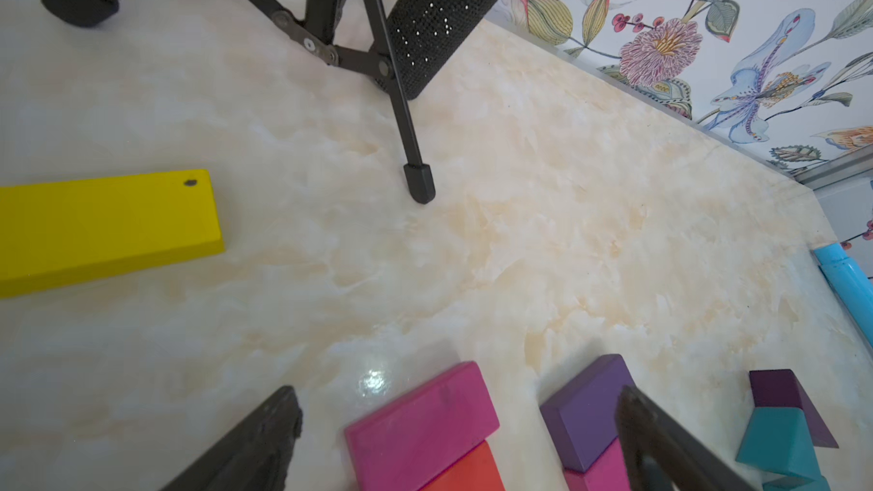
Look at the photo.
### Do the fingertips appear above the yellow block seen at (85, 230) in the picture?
No.

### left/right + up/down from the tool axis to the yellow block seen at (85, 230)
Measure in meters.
left 0.122 / up 0.038

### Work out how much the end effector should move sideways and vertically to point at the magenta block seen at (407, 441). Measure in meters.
left 0.020 / down 0.042

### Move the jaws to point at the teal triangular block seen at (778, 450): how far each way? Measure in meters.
right 0.214 / down 0.138

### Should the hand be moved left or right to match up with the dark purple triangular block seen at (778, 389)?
right

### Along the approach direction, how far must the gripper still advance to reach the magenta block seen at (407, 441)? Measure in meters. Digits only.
0.015

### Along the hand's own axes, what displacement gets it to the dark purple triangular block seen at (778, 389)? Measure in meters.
right 0.247 / down 0.135 / forward 0.108

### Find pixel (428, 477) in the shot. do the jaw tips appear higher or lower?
Higher.

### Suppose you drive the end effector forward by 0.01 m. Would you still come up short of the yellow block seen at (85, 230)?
Yes.

